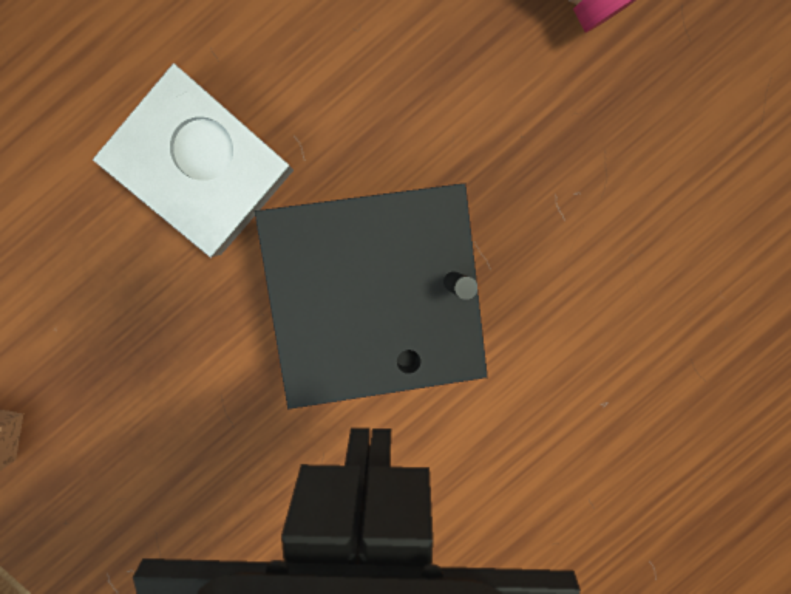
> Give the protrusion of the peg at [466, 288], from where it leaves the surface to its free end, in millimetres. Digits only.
27
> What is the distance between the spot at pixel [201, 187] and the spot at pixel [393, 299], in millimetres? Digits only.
111
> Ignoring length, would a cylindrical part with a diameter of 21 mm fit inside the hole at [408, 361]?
Nope.
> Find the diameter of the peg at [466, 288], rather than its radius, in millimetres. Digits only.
9
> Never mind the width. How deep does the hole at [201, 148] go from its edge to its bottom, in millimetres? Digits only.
6
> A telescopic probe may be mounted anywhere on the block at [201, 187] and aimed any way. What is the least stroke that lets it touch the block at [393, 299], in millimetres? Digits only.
6
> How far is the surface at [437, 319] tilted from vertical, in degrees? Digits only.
90
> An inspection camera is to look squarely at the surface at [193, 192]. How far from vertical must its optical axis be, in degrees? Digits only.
0
